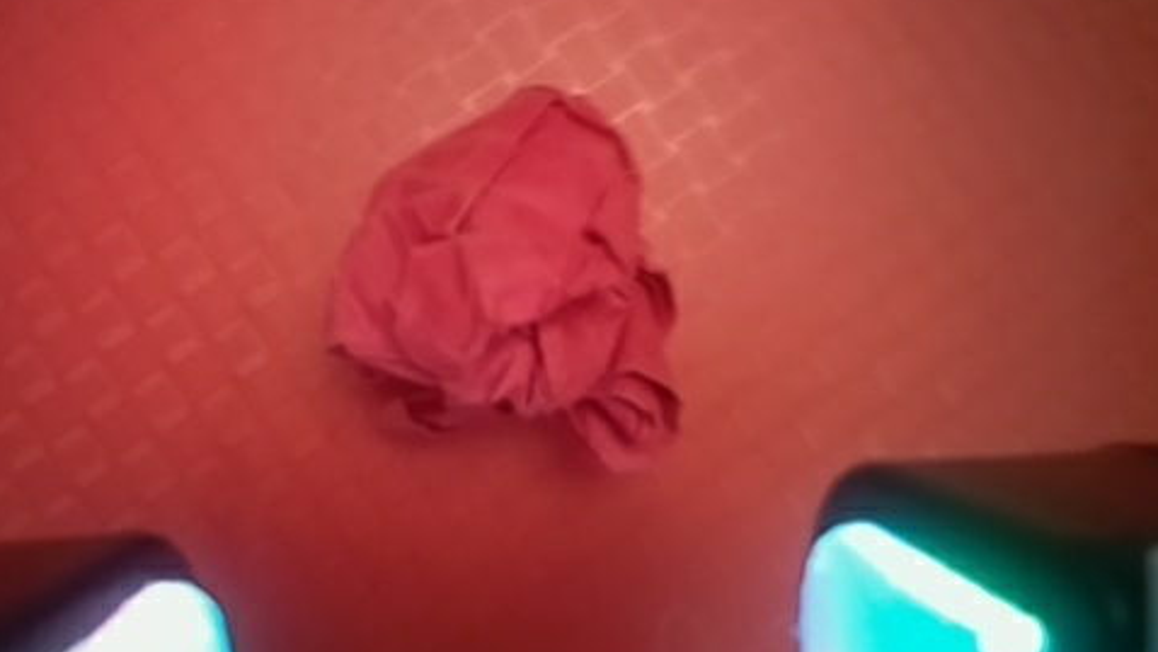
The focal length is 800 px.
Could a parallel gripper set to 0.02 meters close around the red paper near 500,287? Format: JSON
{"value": false}
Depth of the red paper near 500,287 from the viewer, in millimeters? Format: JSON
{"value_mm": 94}
